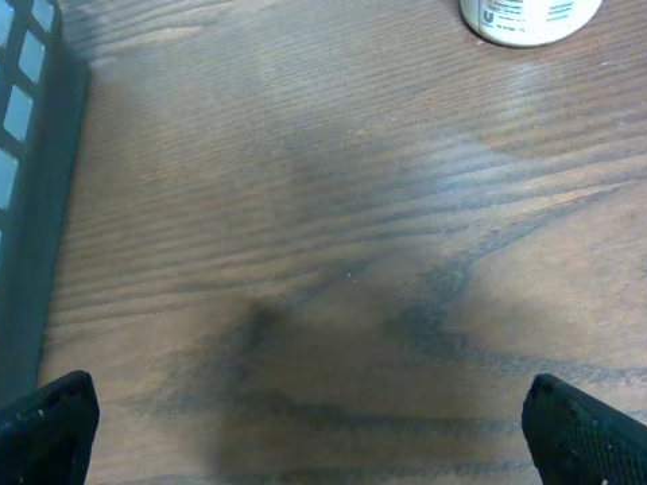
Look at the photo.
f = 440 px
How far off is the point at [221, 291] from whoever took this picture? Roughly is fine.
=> It's about 20 cm away.
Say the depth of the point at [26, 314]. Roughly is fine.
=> Maybe 20 cm.
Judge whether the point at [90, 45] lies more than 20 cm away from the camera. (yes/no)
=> Yes
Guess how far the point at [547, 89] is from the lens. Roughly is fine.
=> Roughly 21 cm from the viewpoint.
